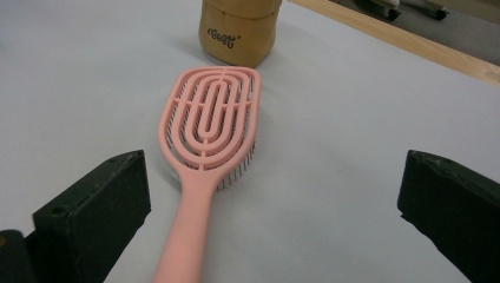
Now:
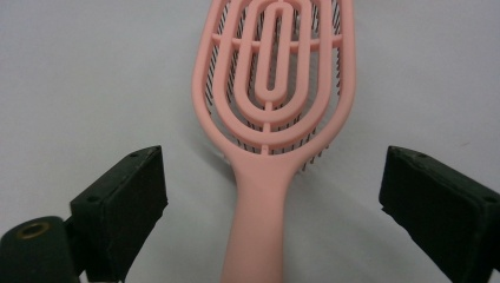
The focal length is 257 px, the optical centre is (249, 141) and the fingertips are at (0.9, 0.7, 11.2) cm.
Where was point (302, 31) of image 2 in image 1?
[230, 97]
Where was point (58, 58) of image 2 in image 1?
[65, 109]
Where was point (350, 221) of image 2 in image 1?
[262, 218]
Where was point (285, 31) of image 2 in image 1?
[220, 97]
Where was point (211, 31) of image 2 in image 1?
[174, 96]
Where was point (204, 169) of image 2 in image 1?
[164, 185]
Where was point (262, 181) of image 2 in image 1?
[198, 185]
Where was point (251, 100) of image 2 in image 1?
[195, 138]
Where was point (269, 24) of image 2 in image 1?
[211, 93]
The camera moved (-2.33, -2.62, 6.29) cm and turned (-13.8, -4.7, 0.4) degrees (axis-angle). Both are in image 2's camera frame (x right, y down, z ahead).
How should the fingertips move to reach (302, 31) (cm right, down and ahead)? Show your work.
Same point in image 1: (230, 97)
Lens distortion: small
Corrected for the turn = (230, 97) rotated by (13.8, 4.7, -0.4) degrees = (250, 29)
Disparity in x = 250 - 302 = -52 px
Pixels from centre = 250 - 249 = 1 px
Depth = (focal length · move right - pixels from centre · move ahead) / disparity = (257 · (-2.33) - 1 · 6.29) / (-52) = (-598.81 - 6.29) / (-52) = -605.1 / (-52) = 11.6 cm
Right of the camera = (x - centre x) · depth / focal length = (302 - 249) · 11.6 / 257 = 2.4 cm
Down from the camera = (y - centre y) · depth / focal length = (31 - 141) · 11.6 / 257 = -5.0 cm
From the fingertips = (right, down, depth) - fingertips = (2.4, -5.0, 11.6) - (0.9, 0.7, 11.2) = (1.5, -5.7, 0.4) cm
Between the fingers? no
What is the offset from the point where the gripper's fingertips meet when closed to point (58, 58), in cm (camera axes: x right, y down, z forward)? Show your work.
Same point in image 1: (65, 109)
Lens distortion: small
Corrected for the turn = (65, 109) rotated by (13.8, 4.7, -0.4) degrees = (85, 48)
Disparity in x = 85 - 58 = 27 px
Pixels from centre = 85 - 249 = -164 px
Depth = (focal length · move right - pixels from centre · move ahead) / disparity = (257 · (-2.33) - (-164) · 6.29) / 27 = (-598.81 - (-1031.56)) / 27 = 432.75 / 27 = 16.0 cm
Right of the camera = (x - centre x) · depth / focal length = (58 - 249) · 16.0 / 257 = -11.9 cm
Down from the camera = (y - centre y) · depth / focal length = (58 - 141) · 16.0 / 257 = -5.2 cm
From the fingertips = (right, down, depth) - fingertips = (-11.9, -5.2, 16.0) - (0.9, 0.7, 11.2) = (-12.8, -5.9, 4.8) cm
Between the fingers? no
